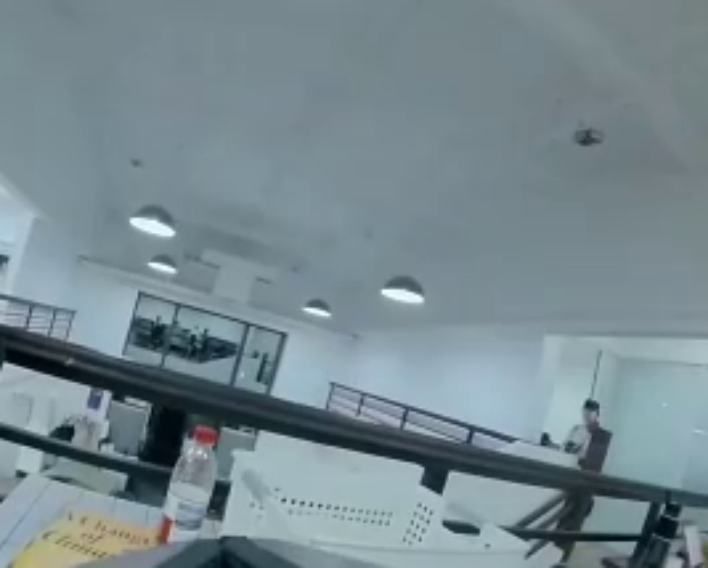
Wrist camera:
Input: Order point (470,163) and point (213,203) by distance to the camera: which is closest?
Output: Point (470,163)
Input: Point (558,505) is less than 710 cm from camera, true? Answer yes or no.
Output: Yes
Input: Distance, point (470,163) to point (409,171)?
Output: 62 cm
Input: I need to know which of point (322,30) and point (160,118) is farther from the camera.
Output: Point (160,118)
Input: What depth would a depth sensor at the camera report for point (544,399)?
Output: 463 cm
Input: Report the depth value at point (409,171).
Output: 434 cm
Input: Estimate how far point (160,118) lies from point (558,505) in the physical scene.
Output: 534 cm
